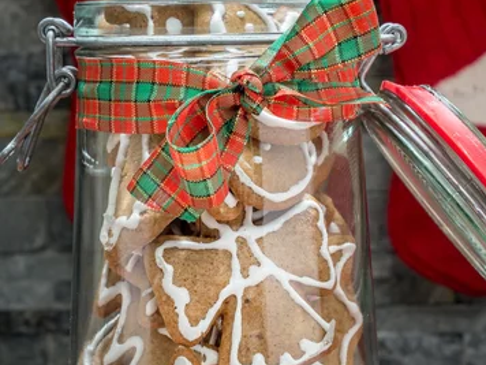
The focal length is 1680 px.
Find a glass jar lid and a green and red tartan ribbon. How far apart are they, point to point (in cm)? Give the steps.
Glass jar lid: at (474, 200), depth: about 61.0 cm
Green and red tartan ribbon: at (230, 107), depth: about 59.6 cm
Gap in the image plane: about 9.4 cm
Depth gap = 61.0 - 59.6 = 1.4 cm
Total distance = sqrt(gap in the image plane^2 + depth gap^2) = sqrt(9.4^2 + 1.4^2) = 9.5 cm
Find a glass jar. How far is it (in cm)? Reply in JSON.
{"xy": [223, 286], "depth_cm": 59.9}
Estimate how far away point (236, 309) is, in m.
0.60
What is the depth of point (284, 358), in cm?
60.6
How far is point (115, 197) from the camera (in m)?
0.62
